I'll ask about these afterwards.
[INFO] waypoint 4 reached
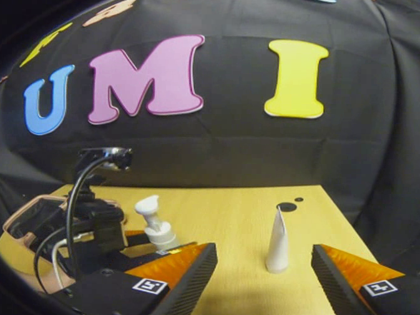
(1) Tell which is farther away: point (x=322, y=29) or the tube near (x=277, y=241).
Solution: point (x=322, y=29)
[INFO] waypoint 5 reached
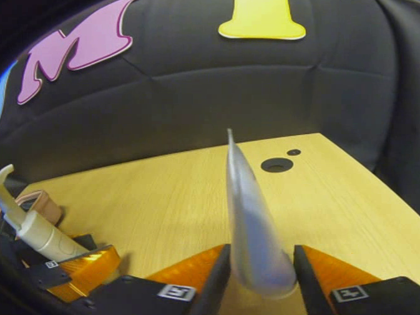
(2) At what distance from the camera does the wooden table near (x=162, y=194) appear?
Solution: about 317 millimetres
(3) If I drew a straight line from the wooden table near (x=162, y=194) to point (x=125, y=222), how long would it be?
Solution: about 81 millimetres
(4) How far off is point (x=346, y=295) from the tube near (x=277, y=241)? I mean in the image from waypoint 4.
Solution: about 203 millimetres
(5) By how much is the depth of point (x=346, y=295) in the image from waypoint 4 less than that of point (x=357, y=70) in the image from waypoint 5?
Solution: 261 millimetres
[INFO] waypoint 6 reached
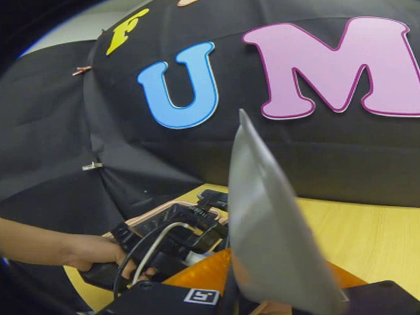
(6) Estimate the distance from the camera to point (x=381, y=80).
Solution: about 229 millimetres
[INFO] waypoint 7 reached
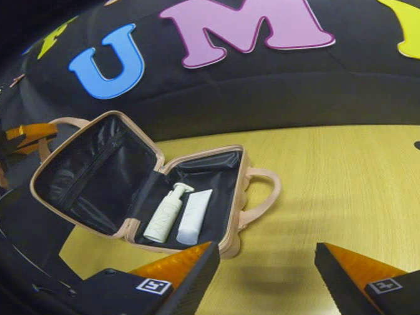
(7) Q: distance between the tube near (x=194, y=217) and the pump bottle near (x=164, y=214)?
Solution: about 70 millimetres
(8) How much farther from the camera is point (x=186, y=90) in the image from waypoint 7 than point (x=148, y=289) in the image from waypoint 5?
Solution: 460 millimetres
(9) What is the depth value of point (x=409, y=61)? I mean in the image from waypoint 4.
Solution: about 325 millimetres
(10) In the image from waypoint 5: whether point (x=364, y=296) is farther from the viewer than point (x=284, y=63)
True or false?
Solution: false
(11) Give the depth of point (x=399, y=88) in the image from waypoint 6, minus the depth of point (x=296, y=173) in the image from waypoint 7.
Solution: -186 millimetres
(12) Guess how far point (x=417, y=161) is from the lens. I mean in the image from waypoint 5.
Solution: about 306 millimetres
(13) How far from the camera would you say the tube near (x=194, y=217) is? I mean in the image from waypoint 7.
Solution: about 389 millimetres
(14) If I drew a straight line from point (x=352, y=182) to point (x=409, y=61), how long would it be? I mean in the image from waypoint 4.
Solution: about 551 millimetres
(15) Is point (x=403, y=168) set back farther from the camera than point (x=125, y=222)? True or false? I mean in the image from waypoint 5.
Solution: true
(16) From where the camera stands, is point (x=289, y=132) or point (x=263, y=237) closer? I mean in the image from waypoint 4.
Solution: point (x=263, y=237)
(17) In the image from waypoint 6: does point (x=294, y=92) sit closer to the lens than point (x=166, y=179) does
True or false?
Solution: true
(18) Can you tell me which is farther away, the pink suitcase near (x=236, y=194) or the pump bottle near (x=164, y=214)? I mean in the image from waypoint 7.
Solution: the pump bottle
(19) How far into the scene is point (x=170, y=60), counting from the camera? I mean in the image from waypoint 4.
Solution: about 461 millimetres
